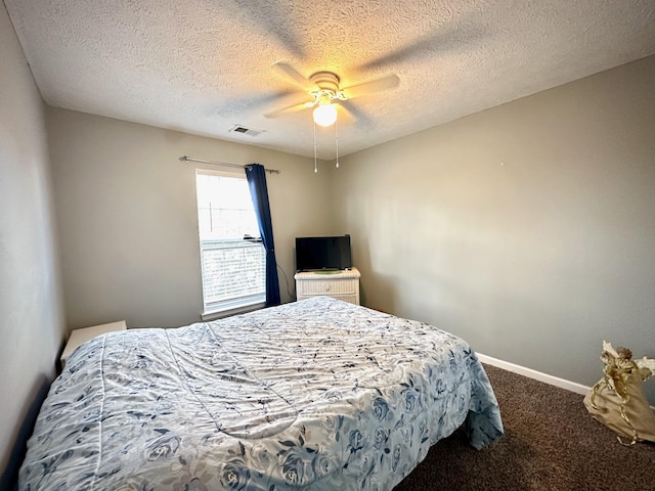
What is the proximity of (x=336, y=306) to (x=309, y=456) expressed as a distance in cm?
140

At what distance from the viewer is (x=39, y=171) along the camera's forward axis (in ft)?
5.51

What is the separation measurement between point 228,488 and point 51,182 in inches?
100

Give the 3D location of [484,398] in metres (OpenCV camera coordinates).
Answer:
(0.92, 0.90, 1.55)

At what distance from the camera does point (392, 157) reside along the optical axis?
3.24 metres

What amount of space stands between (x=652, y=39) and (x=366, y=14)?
1.74 metres

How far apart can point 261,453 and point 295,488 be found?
15cm

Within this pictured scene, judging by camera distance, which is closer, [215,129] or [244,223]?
[215,129]

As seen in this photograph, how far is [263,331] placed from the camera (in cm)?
180

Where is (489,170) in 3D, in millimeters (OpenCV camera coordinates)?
(1511, -701, 2455)

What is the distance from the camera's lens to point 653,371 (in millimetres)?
1606

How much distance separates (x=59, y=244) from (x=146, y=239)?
0.60 metres

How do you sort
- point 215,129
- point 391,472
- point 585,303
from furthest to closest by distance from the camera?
1. point 215,129
2. point 585,303
3. point 391,472

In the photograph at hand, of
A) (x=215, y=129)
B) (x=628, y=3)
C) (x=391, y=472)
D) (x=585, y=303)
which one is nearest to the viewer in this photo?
(x=391, y=472)

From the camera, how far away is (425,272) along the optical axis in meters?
3.02

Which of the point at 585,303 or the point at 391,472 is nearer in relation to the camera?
the point at 391,472

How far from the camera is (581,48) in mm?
1612

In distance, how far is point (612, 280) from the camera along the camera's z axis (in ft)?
6.22

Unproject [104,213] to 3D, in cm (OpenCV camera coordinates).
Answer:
(-197, -29, 234)

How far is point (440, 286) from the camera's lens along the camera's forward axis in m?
2.89

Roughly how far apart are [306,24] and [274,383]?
177 centimetres

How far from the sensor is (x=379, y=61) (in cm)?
167

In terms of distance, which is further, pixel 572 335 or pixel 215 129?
pixel 215 129
